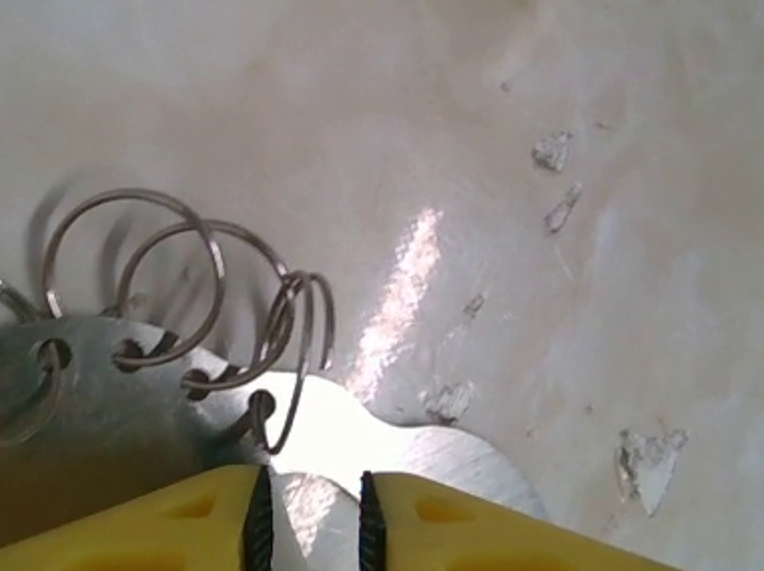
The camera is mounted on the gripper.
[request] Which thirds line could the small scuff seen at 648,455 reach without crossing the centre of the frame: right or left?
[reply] right
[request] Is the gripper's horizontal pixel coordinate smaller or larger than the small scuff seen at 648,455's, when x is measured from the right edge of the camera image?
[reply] larger
